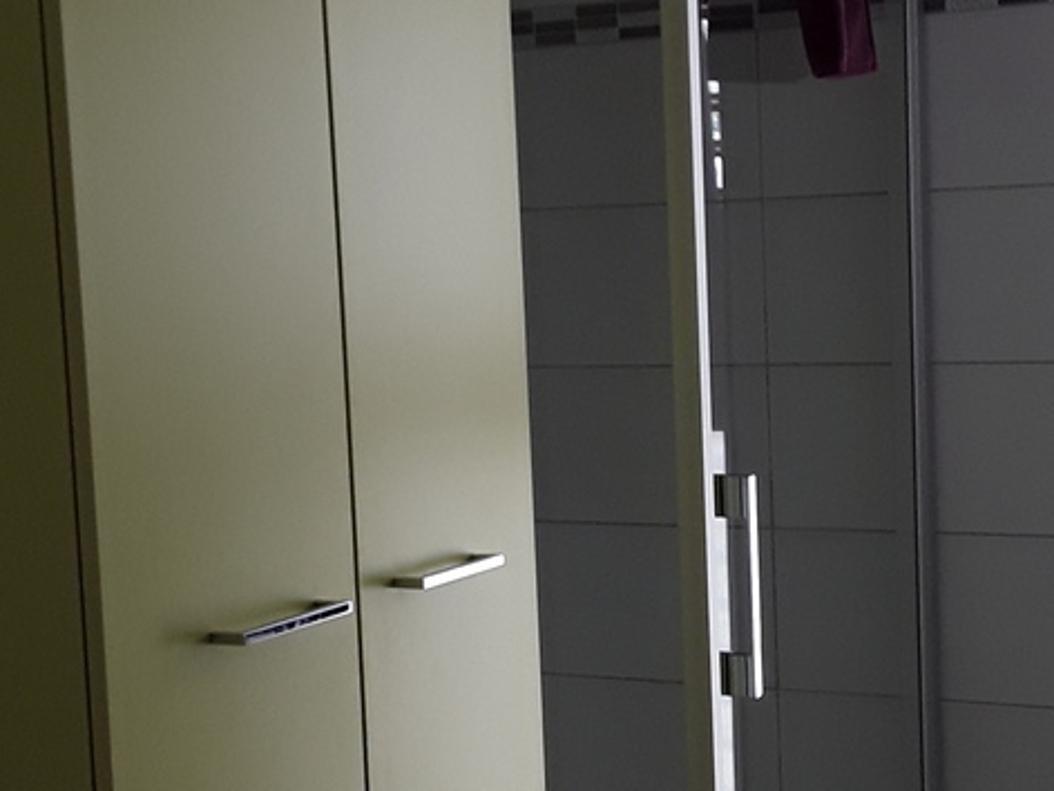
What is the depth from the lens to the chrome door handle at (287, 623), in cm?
146.0
